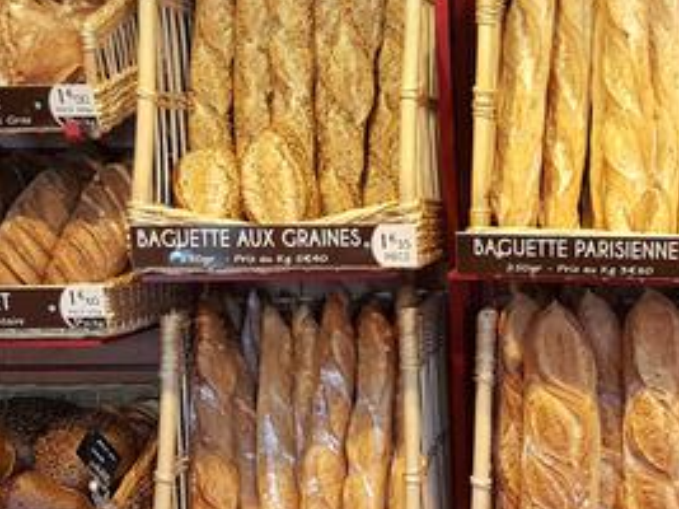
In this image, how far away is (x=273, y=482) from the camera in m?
2.24

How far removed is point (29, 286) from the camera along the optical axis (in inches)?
87.9

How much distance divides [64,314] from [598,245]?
964mm

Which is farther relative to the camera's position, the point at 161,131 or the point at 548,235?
the point at 161,131

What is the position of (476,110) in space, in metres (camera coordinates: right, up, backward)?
(0.25, 0.26, -2.10)

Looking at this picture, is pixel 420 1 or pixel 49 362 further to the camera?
pixel 49 362

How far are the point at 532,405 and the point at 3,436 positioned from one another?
1.09 meters

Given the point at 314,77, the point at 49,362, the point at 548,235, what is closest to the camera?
the point at 548,235

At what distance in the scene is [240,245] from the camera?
2099 mm

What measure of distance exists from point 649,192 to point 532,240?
0.23 metres

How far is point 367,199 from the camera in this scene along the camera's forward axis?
2.23 metres

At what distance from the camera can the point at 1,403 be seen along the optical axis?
8.65ft

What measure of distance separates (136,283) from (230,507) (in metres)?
0.46

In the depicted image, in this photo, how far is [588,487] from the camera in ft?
6.77

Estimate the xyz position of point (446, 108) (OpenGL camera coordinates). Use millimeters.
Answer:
(208, 279, -2249)

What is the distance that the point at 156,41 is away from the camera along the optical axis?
2303mm

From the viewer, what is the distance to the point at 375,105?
7.48ft

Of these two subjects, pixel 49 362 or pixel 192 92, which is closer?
pixel 192 92

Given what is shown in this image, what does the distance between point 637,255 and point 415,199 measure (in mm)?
403

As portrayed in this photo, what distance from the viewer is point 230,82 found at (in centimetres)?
235

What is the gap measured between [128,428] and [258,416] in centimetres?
34

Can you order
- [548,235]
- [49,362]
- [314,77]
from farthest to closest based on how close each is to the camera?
[49,362], [314,77], [548,235]

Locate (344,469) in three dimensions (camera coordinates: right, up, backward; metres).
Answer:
(0.01, -0.41, -2.23)
